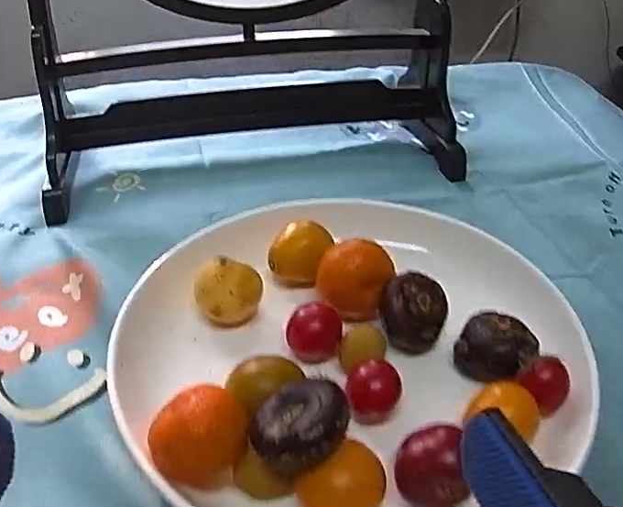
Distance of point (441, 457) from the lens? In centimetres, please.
21.9

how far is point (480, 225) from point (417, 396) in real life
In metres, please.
0.189

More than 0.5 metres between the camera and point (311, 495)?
No

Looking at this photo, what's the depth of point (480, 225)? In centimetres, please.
43.3

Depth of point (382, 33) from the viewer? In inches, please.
18.7

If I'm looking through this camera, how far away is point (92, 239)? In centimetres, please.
37.9

